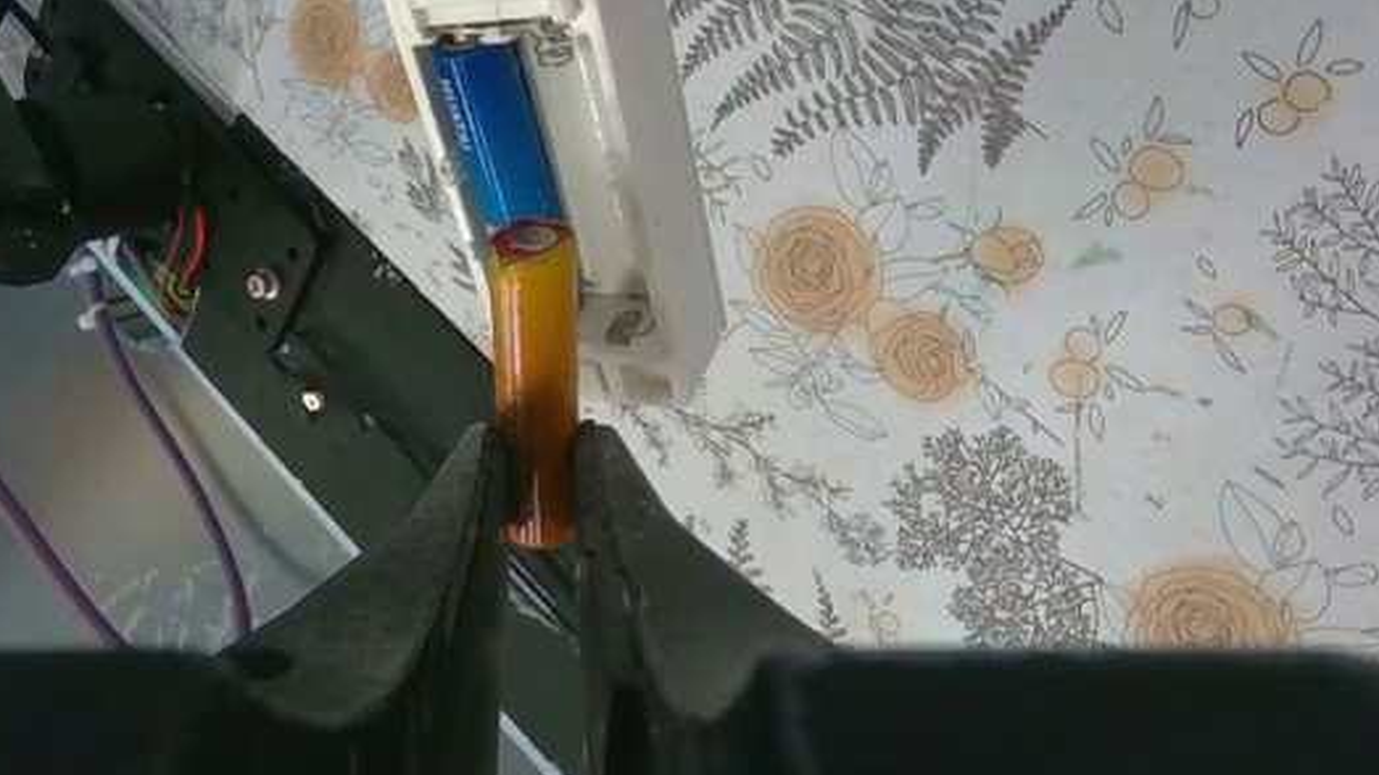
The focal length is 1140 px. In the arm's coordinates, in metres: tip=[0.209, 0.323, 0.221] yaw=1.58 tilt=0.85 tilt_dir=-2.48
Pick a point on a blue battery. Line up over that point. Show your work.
Blue battery: at (478, 67)
Spot straight below the gripper: (542, 442)
Offset right in the picture ≈ -0.007 m
Offset up in the picture ≈ 0.048 m
Picture right, in the arm's axes = (cos(yaw), sin(yaw)) = (cos(1.58), sin(1.58)) = (-0.009, 1.000)
Picture up, in the arm's axes = (-sin(yaw), cos(yaw)) = (-1.000, -0.009)
Move = offset right × picture right + offset up × picture up = -0.007 × (-0.009, 1.000) + 0.048 × (-1.000, -0.009) = (-0.048, -0.007) m
Target = tip + move = (0.209, 0.323) + (-0.048, -0.007) = (0.161, 0.316) m
Distance to move = √((-0.048)² + (-0.007)²) = 0.049 m
Lined up to begin with (within 0.02 m)? 0.049 ≥ 0.02, so no
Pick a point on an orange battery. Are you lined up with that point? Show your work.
Orange battery: at (533, 249)
Spot straight below the gripper: (542, 442)
Offset right in the picture ≈ 0.001 m
Offset up in the picture ≈ 0.026 m
Picture right, in the arm's axes = (cos(yaw), sin(yaw)) = (cos(1.58), sin(1.58)) = (-0.009, 1.000)
Picture up, in the arm's axes = (-sin(yaw), cos(yaw)) = (-1.000, -0.009)
Move = offset right × picture right + offset up × picture up = 0.001 × (-0.009, 1.000) + 0.026 × (-1.000, -0.009) = (-0.026, 0.001) m
Target = tip + move = (0.209, 0.323) + (-0.026, 0.001) = (0.183, 0.324) m
Distance to move = √((-0.026)² + 0.001²) = 0.026 m
Lined up (within 0.02 m)? 0.026 ≥ 0.02, so no
